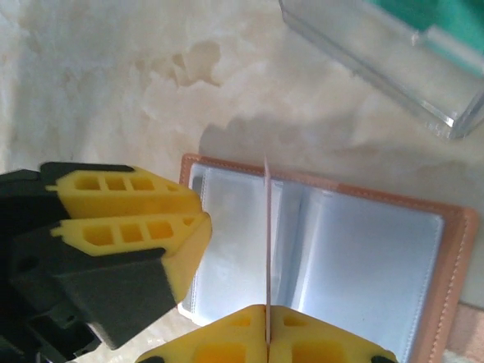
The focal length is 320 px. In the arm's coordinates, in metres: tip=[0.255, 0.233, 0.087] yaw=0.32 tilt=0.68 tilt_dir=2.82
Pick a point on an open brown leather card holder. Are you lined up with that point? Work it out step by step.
Open brown leather card holder: at (370, 255)
Where the gripper would land, going straight down: (346, 265)
Error right in the picture ≈ 0.010 m
Error up in the picture ≈ 0.005 m
Picture right, in the arm's axes = (cos(yaw), sin(yaw)) = (cos(0.32), sin(0.32)) = (0.949, 0.315)
Picture up, in the arm's axes = (-sin(yaw), cos(yaw)) = (-0.315, 0.949)
Move = error right * picture right + error up * picture up = 0.010 * (0.949, 0.315) + 0.005 * (-0.315, 0.949) = (0.008, 0.008) m
New position = tip + move = (0.255, 0.233) + (0.008, 0.008) = (0.263, 0.241) m
Distance to move = sqrt(0.008^2 + 0.008^2) = 0.011 m
Lined up (within 0.02 m)? 0.011 < 0.02, so yes
